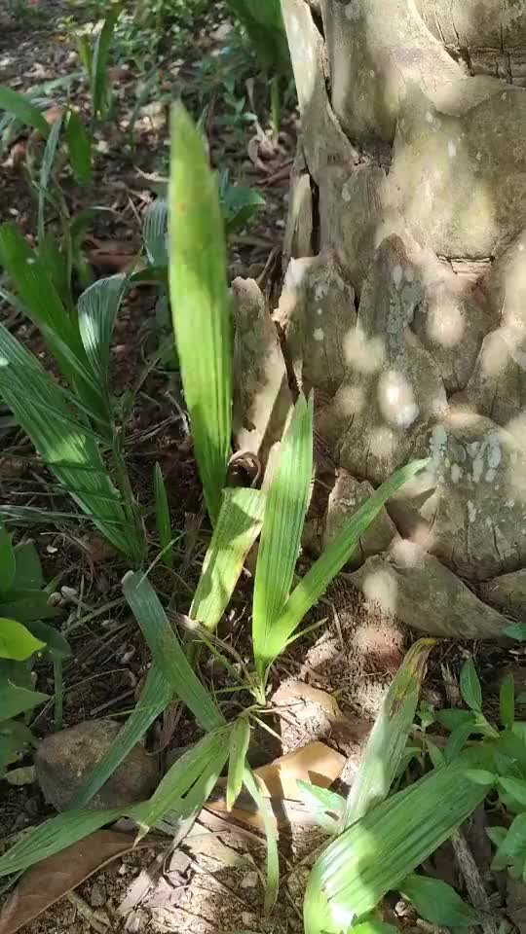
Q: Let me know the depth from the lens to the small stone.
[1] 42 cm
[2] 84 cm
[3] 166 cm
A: [2] 84 cm
